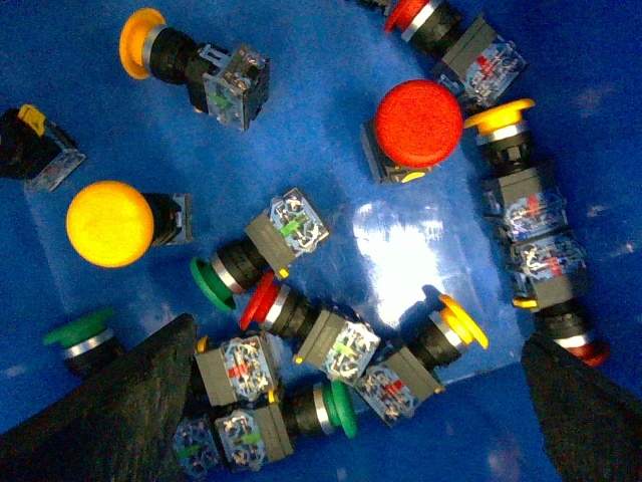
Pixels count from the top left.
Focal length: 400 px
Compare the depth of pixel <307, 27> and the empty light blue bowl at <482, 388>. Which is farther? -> I don't see any empty light blue bowl in this image.
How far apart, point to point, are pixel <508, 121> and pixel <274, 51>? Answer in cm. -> 14.2 centimeters
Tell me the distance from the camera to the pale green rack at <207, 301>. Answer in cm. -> I can't spot any pale green rack.
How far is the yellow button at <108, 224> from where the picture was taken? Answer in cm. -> 17.3 centimeters
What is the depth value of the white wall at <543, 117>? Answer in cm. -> There isn't a white wall in this view.
